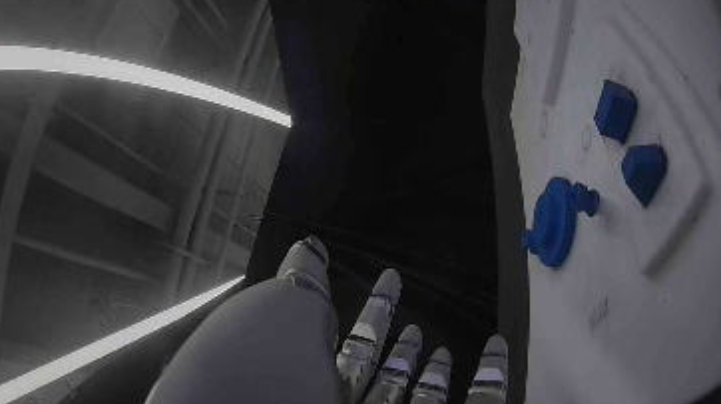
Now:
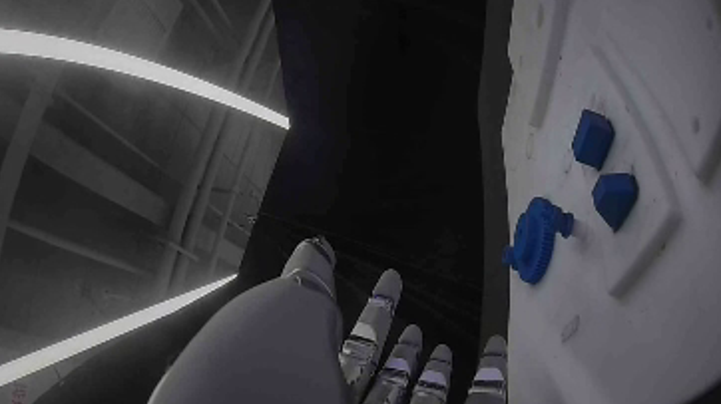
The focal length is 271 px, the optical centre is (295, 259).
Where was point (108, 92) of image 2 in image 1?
[108, 102]
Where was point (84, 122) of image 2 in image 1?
[86, 133]
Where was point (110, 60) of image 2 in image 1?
[109, 69]
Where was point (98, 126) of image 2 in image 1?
[100, 136]
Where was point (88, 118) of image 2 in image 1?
[90, 129]
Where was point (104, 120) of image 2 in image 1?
[106, 130]
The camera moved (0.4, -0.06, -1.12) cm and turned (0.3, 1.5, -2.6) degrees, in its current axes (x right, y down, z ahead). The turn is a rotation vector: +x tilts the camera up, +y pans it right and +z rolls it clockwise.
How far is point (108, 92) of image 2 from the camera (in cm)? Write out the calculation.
Same point in image 1: (108, 102)
Lens distortion: too large to triangulate
Estimated depth ~ 181.6 cm
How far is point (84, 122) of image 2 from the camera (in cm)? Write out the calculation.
Same point in image 1: (86, 133)
Lens distortion: too large to triangulate
Estimated depth ~ 172.7 cm
